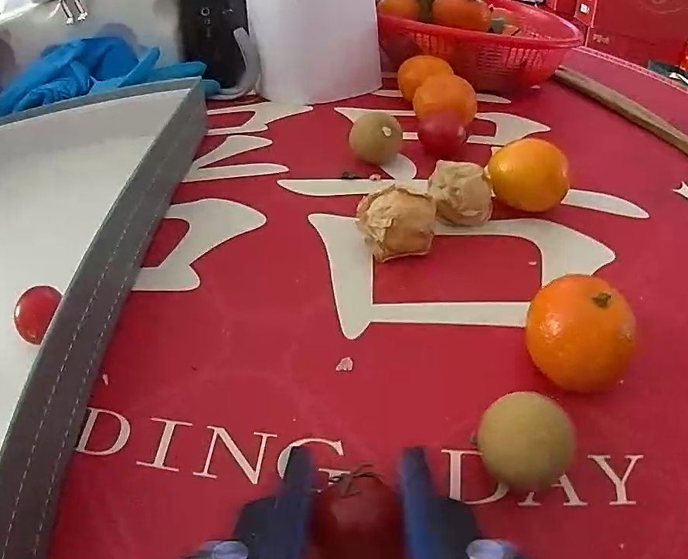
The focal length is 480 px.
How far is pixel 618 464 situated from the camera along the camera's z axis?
12.0 centimetres

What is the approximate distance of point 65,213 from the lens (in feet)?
0.709

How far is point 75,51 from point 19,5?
5.15 inches

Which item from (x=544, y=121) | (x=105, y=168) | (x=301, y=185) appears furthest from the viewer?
(x=544, y=121)

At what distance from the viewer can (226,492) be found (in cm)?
12.0

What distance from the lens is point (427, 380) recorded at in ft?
0.474

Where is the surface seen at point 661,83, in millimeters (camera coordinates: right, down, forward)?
(326, -219, 387)

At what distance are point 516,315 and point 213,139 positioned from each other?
195 millimetres

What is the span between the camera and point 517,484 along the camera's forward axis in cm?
10.4

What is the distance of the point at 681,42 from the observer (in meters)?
1.104

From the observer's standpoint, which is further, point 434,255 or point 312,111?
point 312,111

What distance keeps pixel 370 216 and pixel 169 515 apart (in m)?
0.122

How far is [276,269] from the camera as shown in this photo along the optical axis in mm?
182

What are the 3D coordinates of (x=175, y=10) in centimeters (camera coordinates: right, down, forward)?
(-11.5, -19.0, 27.8)

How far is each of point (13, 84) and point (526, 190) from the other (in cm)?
34.5

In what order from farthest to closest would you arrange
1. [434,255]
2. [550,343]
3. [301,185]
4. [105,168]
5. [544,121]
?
[544,121], [105,168], [301,185], [434,255], [550,343]

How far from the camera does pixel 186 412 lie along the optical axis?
13.8cm

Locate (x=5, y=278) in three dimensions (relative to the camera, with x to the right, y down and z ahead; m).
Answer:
(-0.160, -0.006, 0.184)

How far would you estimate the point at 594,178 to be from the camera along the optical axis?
0.762 feet

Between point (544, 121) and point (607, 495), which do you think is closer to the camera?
point (607, 495)

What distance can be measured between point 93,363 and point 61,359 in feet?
0.066

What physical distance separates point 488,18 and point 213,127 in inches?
7.72

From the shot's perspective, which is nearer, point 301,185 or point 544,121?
point 301,185
